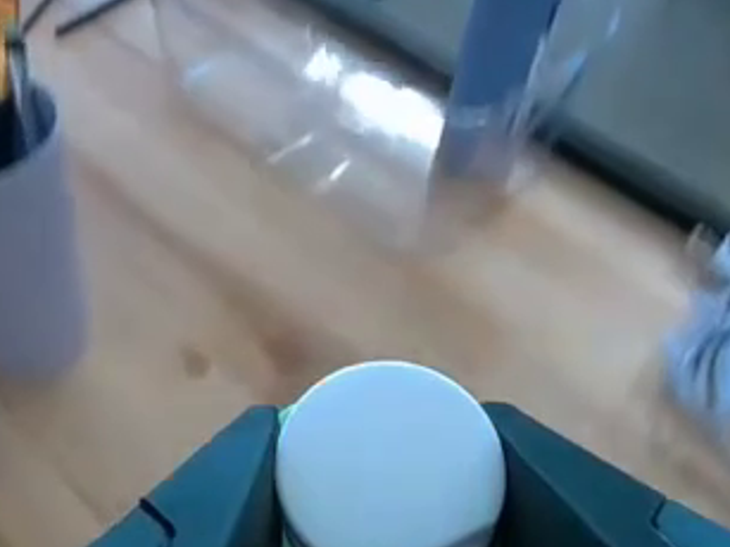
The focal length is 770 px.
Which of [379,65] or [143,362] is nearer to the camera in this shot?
[143,362]

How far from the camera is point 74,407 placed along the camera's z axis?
0.354 m

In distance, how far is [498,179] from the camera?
1.614ft

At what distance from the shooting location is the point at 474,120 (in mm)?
468

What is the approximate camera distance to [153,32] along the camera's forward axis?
1.865 feet

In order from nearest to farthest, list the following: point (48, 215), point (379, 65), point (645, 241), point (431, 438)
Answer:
point (431, 438), point (48, 215), point (645, 241), point (379, 65)

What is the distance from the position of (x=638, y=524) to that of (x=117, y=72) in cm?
52.7

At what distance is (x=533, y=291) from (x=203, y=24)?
324 mm

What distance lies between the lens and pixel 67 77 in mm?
522

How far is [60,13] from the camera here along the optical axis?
1.882ft

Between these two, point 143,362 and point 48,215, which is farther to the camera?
point 143,362

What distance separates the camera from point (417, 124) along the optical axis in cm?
52.2

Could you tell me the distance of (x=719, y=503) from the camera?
1.184ft

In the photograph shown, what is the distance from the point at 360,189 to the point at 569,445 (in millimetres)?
392

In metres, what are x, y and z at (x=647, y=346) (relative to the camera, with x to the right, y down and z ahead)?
(0.151, 0.039, 0.419)

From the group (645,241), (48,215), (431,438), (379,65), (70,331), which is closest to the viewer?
(431,438)

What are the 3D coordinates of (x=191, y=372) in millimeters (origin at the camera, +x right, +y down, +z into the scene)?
(-86, 49, 375)

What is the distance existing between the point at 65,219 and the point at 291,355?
129mm

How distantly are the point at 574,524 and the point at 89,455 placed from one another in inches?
12.13

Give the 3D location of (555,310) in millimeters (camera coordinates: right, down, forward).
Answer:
(103, 20, 427)

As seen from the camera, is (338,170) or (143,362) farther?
(338,170)

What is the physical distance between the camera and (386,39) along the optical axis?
1.885 ft

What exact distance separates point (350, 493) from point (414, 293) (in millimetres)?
338
